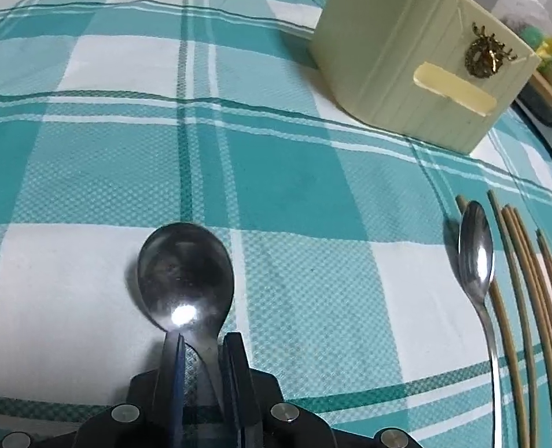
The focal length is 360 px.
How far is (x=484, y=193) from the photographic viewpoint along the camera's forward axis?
275 millimetres

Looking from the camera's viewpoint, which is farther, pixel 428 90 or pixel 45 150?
pixel 428 90

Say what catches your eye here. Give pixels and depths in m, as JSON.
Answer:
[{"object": "round-bowled steel spoon", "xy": [186, 276], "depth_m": 0.125}, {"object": "longer spoon", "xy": [476, 252], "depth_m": 0.193}]

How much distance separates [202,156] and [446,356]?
6.42 inches

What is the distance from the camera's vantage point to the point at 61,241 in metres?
0.13

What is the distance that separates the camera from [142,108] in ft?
0.62

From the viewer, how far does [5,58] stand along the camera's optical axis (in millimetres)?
182

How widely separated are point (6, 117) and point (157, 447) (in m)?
0.19

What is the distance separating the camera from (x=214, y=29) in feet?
0.92

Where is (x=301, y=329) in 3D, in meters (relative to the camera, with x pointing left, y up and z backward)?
(-0.011, -0.043, -0.142)

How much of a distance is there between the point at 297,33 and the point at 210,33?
0.10 m

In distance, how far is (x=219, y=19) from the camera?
0.970ft

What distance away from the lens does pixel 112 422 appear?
2.47 inches

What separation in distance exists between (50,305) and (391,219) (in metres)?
0.18

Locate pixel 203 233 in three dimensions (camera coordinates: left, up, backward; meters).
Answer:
(0.027, -0.003, -0.133)

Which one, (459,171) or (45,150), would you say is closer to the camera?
(45,150)

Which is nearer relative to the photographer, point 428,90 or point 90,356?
point 90,356

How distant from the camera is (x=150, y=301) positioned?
0.12 meters
